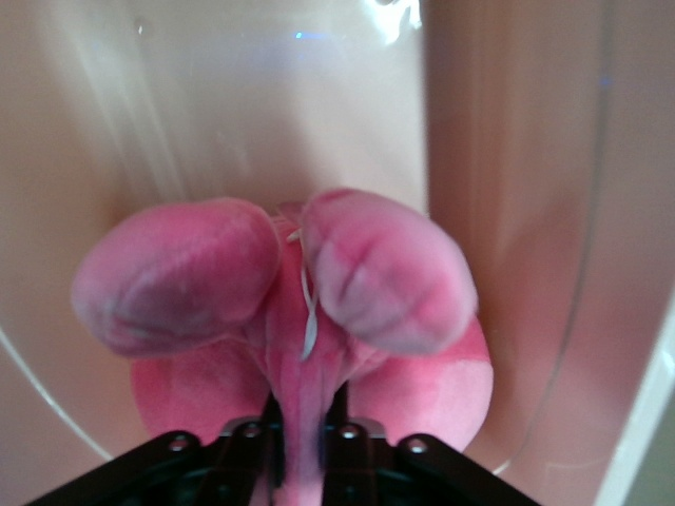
How far back from the surface at [32, 206] is the surface at [132, 189] along the optical axis? -> 3.4 centimeters
